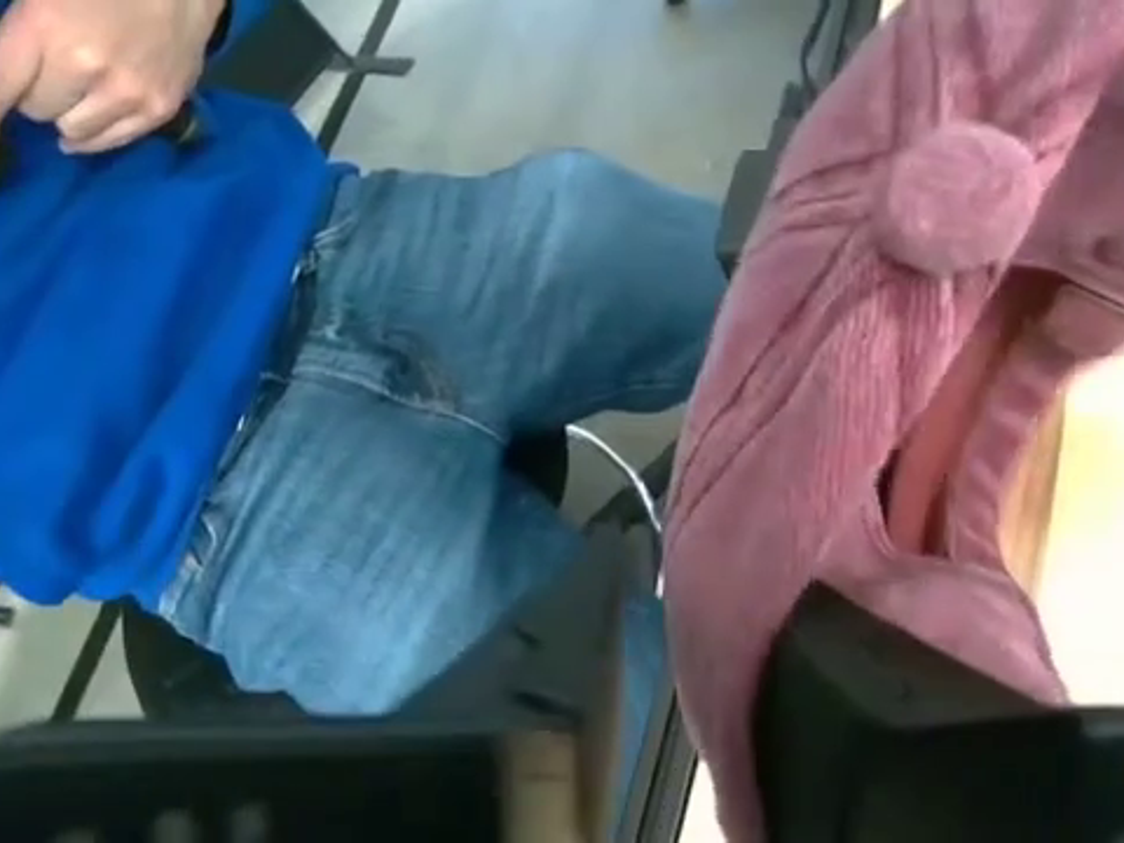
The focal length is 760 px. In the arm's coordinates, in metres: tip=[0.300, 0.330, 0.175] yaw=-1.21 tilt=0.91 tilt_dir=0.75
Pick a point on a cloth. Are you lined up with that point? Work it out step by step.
Cloth: pixel (1047, 151)
Where the gripper would land, going straight down: (871, 689)
Gap right in the picture ≈ 0.054 m
Gap up in the picture ≈ 0.028 m
Picture right, in the arm's axes = (cos(yaw), sin(yaw)) = (cos(-1.21), sin(-1.21)) = (0.353, -0.936)
Picture up, in the arm's axes = (-sin(yaw), cos(yaw)) = (0.936, 0.353)
Move = gap right * picture right + gap up * picture up = 0.054 * (0.353, -0.936) + 0.028 * (0.936, 0.353) = (0.045, -0.041) m
Target = tip + move = (0.300, 0.330) + (0.045, -0.041) = (0.345, 0.289) m
Length of the move = sqrt(0.045^2 + (-0.041)^2) = 0.061 m
Lined up (within 0.02 m)? 0.061 >= 0.02, so no
